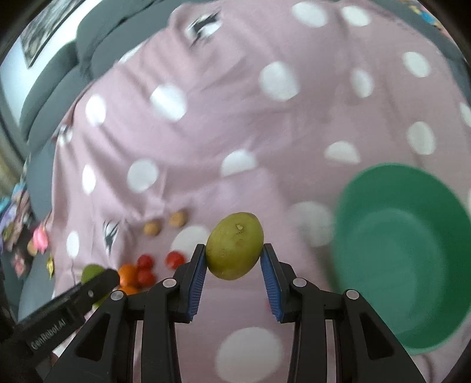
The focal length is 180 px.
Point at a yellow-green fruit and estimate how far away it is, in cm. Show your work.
Position in the image: (234, 245)
Opposite edges: (223, 279), (245, 212)
Size in pixels = sqrt((245 - 223)^2 + (279 - 212)^2) = 71 px
Physical size: about 4.4 cm
Depth = focal length * physical size / size in pixels = 180 * 4.4 / 71 = 11.2 cm
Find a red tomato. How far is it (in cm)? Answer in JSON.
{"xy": [174, 258], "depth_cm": 23.8}
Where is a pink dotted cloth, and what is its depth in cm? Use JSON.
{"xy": [262, 116], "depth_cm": 29.5}
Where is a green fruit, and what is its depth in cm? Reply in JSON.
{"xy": [92, 270], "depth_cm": 11.8}
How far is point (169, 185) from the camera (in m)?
0.326
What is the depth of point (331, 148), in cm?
30.8
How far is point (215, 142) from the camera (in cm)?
32.7
